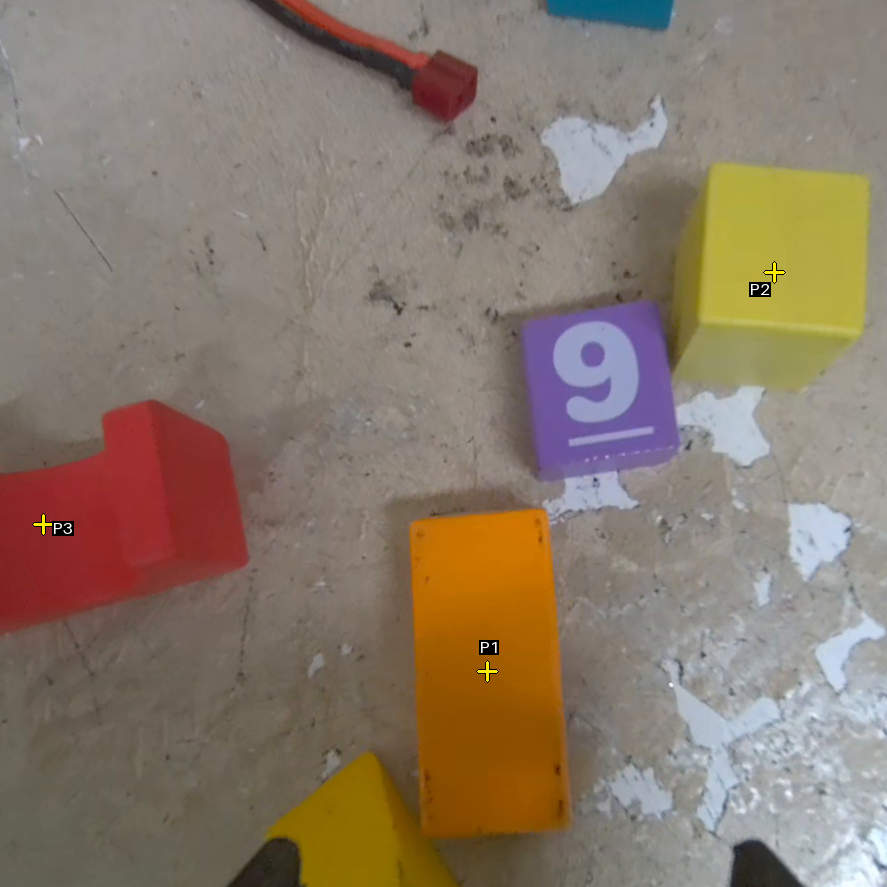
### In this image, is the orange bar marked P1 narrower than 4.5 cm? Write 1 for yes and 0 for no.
1

